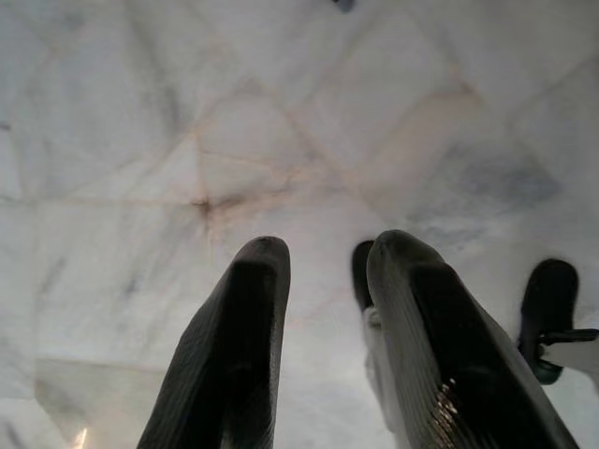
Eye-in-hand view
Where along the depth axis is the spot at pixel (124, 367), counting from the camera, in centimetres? 75.3 centimetres
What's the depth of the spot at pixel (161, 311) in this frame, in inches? 28.9 inches
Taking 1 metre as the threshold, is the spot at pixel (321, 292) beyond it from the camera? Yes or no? No
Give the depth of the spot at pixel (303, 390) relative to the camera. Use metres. 0.686 metres
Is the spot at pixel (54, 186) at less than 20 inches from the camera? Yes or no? No
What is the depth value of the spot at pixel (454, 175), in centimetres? 64.3 centimetres
